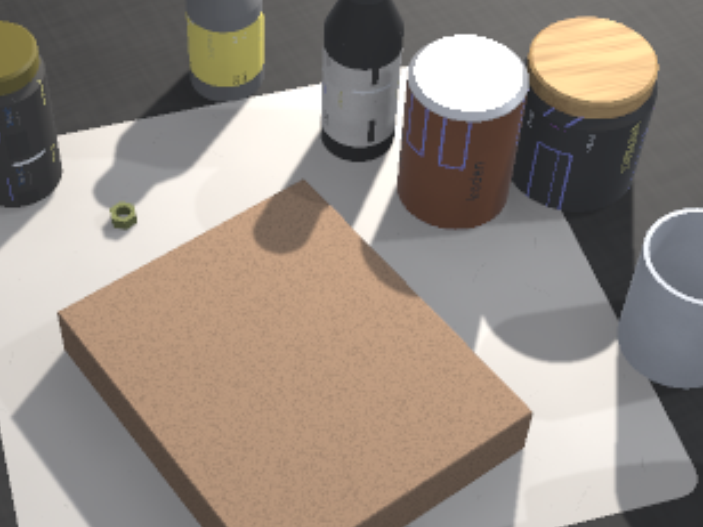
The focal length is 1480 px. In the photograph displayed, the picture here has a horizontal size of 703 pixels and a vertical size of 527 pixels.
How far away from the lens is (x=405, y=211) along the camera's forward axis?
98.4 cm

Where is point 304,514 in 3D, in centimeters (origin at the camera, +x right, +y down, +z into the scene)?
(-2.5, 13.6, 79.3)

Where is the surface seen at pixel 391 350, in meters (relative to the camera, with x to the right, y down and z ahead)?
(0.023, 0.051, 0.864)

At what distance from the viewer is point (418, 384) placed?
0.850m

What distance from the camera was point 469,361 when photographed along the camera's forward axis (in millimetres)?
861

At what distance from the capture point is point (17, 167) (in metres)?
0.937

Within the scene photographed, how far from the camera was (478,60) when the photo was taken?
0.917 m

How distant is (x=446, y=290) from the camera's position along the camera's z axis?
3.096 ft

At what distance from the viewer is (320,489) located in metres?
0.803

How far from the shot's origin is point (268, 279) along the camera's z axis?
0.893m

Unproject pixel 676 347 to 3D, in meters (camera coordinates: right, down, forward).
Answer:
(0.189, 0.050, 0.875)

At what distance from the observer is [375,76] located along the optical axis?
0.950 metres
